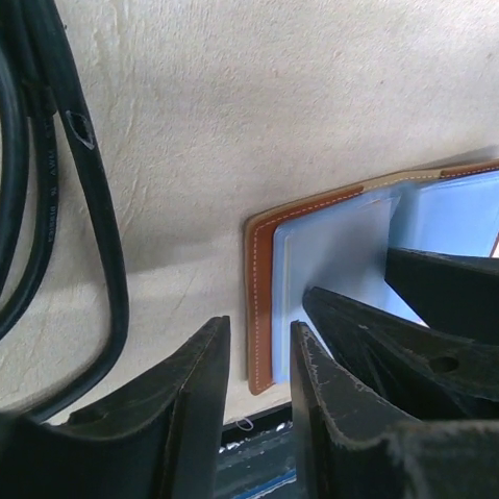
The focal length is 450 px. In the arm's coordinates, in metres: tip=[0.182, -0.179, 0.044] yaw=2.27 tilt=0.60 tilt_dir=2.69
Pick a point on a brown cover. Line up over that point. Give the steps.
Brown cover: pixel (262, 224)
Where the gripper would land: (210, 268)
Error right in the picture ≈ 0.021 m
Error up in the picture ≈ 0.016 m
Picture right, in the arm's axes = (cos(yaw), sin(yaw)) = (cos(2.27), sin(2.27)) = (-0.644, 0.765)
Picture up, in the arm's axes = (-sin(yaw), cos(yaw)) = (-0.765, -0.644)
Move = error right × picture right + error up × picture up = 0.021 × (-0.644, 0.765) + 0.016 × (-0.765, -0.644) = (-0.026, 0.006) m
New position = tip + move = (0.182, -0.179) + (-0.026, 0.006) = (0.156, -0.173) m
Distance to move = √((-0.026)² + 0.006²) = 0.027 m
Lined up already (within 0.02 m)? 0.027 ≥ 0.02, so no
